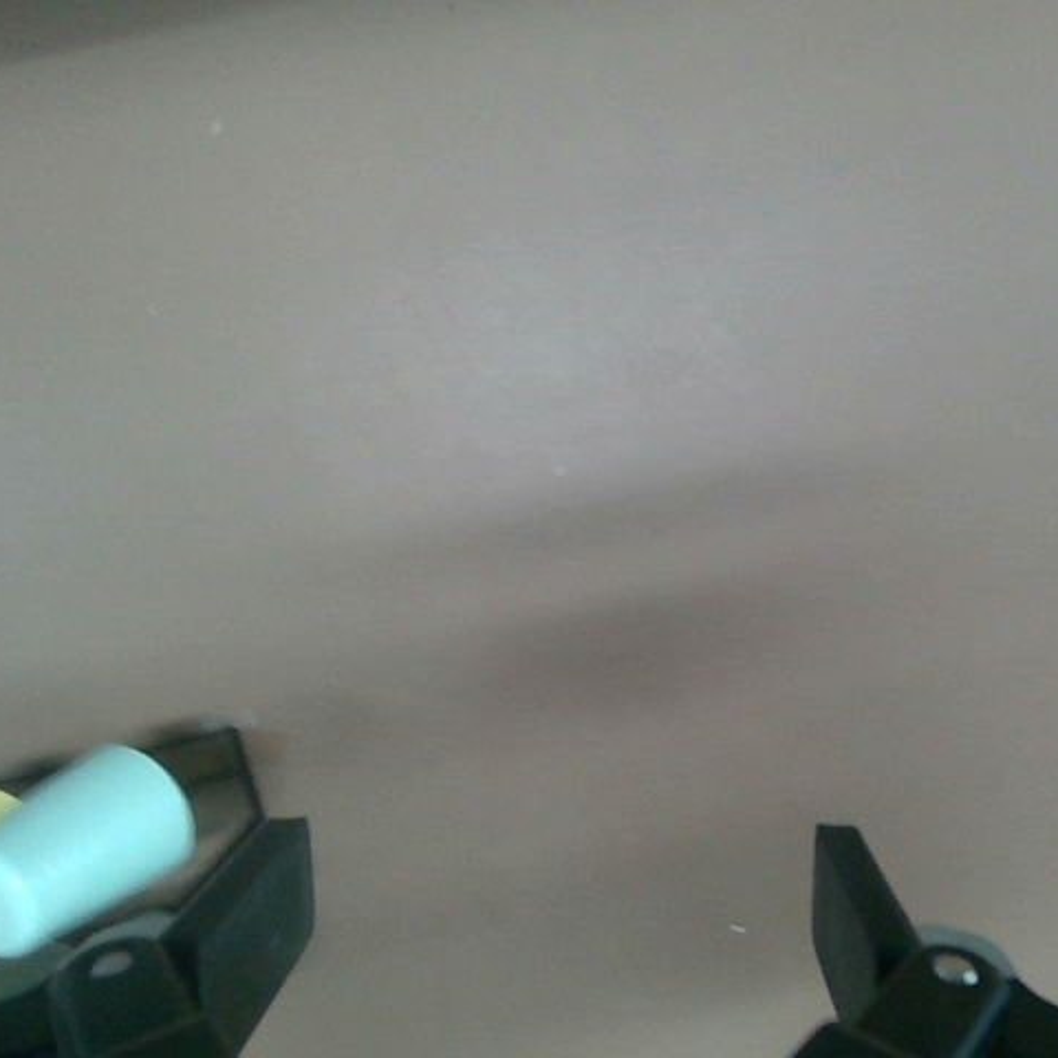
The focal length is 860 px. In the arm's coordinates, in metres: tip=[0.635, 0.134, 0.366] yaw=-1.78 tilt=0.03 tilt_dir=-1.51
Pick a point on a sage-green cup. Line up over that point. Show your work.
Sage-green cup: pixel (69, 849)
Where the gripper would land: (589, 564)
Gap right in the picture ≈ -0.242 m
Gap up in the picture ≈ -0.110 m
Picture right, in the arm's axes = (cos(yaw), sin(yaw)) = (cos(-1.78), sin(-1.78)) = (-0.208, -0.978)
Picture up, in the arm's axes = (-sin(yaw), cos(yaw)) = (0.978, -0.208)
Move = gap right · picture right + gap up · picture up = -0.242 · (-0.208, -0.978) + (-0.110) · (0.978, -0.208) = (-0.057, 0.260) m
Target = tip + move = (0.635, 0.134) + (-0.057, 0.260) = (0.578, 0.394) m
Distance to move = √((-0.057)² + 0.260²) = 0.266 m
Lined up before the move (within 0.02 m)? 0.266 ≥ 0.02, so no
